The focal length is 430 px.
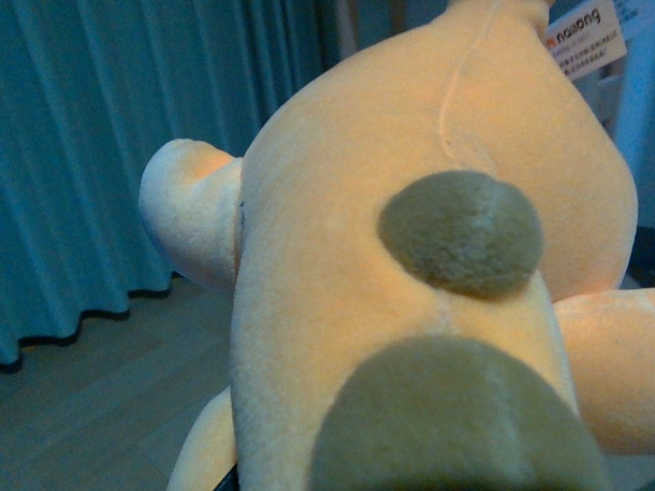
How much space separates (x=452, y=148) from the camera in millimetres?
87

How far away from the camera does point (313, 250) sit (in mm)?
69

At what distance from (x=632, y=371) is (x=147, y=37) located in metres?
1.255

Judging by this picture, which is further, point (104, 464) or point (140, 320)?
point (140, 320)

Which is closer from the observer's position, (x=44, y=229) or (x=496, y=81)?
(x=496, y=81)

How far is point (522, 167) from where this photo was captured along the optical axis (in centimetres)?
10.2

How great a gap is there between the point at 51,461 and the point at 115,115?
0.780 m

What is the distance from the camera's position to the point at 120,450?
2.644 feet

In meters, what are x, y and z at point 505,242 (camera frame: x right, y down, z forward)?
(0.026, 0.000, 0.061)

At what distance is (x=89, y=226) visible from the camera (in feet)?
3.582

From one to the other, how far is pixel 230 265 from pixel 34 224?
3.716ft

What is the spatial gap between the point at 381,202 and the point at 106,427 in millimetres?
975

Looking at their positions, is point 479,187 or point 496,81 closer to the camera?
point 479,187

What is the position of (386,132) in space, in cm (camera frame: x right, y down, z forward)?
(1.1, -2.2, 8.3)

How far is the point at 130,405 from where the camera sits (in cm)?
88.9

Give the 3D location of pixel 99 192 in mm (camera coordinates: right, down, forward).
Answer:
(-608, -140, 1142)

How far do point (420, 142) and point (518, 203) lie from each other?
0.96 inches

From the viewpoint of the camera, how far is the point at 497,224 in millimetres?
61

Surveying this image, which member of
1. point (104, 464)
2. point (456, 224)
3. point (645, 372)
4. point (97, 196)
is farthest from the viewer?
point (97, 196)

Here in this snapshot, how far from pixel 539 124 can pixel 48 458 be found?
1011 millimetres

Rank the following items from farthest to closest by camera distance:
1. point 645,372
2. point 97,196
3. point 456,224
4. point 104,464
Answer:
point 97,196
point 104,464
point 645,372
point 456,224

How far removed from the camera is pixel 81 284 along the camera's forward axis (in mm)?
1167

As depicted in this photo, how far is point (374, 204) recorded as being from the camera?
2.73 inches
